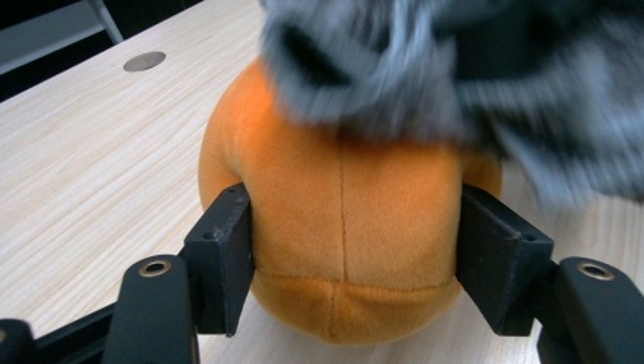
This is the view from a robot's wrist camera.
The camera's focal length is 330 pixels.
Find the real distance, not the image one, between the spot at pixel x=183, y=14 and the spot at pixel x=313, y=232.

52.7cm

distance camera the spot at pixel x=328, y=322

8.4cm

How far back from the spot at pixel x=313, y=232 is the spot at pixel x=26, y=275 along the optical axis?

11.9cm

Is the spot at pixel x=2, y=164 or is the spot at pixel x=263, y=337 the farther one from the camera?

the spot at pixel x=2, y=164

